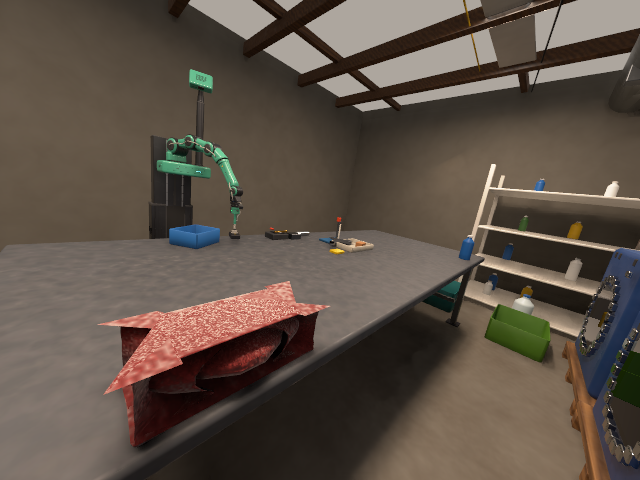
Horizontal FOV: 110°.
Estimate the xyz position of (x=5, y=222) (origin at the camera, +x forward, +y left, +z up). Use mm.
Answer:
(2167, 2999, 167)

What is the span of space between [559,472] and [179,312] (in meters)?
1.871

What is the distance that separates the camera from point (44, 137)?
220.5 cm

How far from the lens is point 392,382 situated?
4.959 feet

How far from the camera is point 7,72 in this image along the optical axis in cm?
198.1

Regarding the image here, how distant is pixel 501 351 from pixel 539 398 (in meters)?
0.504

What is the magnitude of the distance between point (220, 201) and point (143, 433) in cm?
354.0

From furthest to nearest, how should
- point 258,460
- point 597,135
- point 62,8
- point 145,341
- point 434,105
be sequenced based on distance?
1. point 434,105
2. point 597,135
3. point 62,8
4. point 258,460
5. point 145,341

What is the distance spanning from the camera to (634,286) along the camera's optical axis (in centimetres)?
130.5

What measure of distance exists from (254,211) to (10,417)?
12.341 feet

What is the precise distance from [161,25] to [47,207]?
7.680 feet

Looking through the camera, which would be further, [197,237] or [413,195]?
[413,195]

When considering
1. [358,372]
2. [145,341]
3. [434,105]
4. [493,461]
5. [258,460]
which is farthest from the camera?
[434,105]

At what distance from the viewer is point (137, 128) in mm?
2656

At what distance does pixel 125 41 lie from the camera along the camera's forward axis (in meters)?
2.422

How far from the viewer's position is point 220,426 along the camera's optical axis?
41.7cm

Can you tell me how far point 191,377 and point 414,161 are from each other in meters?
4.992

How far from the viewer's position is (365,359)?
1690 millimetres

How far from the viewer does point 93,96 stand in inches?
92.88

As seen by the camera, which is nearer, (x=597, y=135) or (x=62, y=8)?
(x=62, y=8)

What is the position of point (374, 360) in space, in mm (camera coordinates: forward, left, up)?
(1693, -406, -898)

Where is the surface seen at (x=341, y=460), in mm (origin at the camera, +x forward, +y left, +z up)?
(1027, -97, -997)

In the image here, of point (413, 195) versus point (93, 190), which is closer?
point (93, 190)
